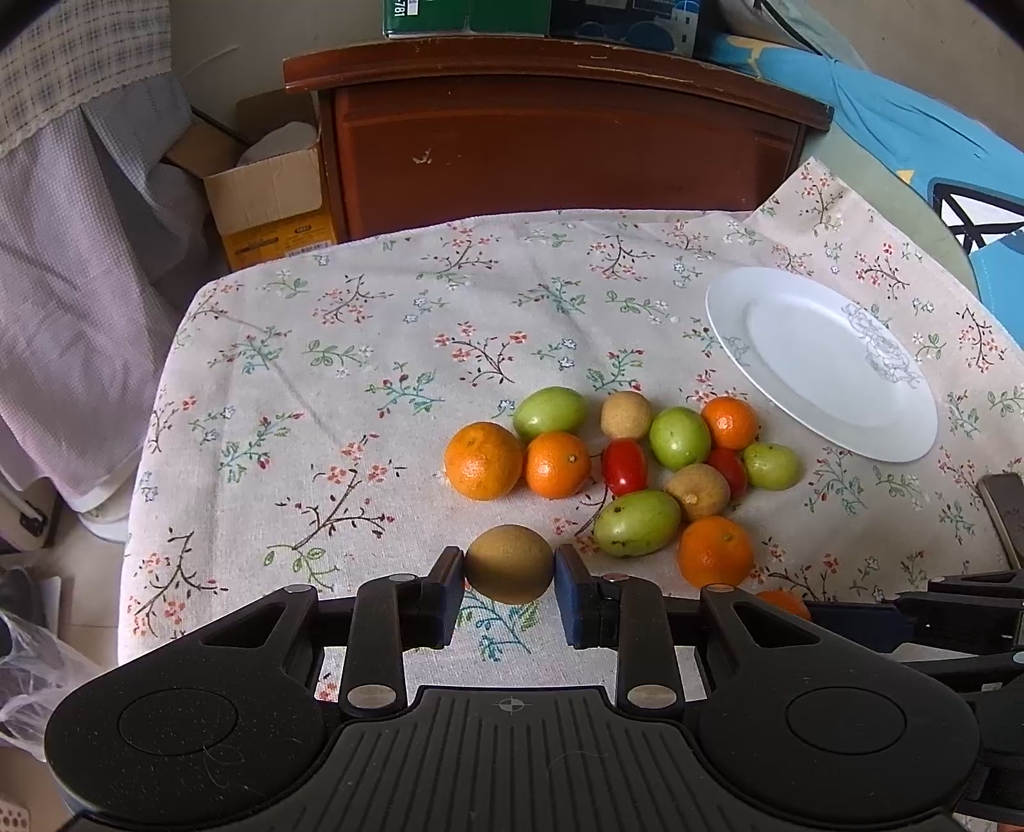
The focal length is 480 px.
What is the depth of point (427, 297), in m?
0.311
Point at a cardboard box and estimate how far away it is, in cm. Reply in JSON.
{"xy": [268, 206], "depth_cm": 40.4}
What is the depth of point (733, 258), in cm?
38.3
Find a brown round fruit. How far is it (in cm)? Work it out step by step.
Location: (510, 564)
Opposite edges: (509, 525), (509, 604)
Size in the image = 604 - 525 = 79 px
Physical size ≈ 2.5 cm
Depth = focal length * physical size / size in the image = 480 * 2.5 / 79 = 15.2 cm
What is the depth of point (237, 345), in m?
0.272
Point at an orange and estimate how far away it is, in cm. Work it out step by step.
Location: (481, 454)
Opposite edges: (444, 461), (522, 461)
Size in the image = 522 - 444 = 78 px
Physical size ≈ 3.3 cm
Depth = focal length * physical size / size in the image = 480 * 3.3 / 78 = 20.3 cm
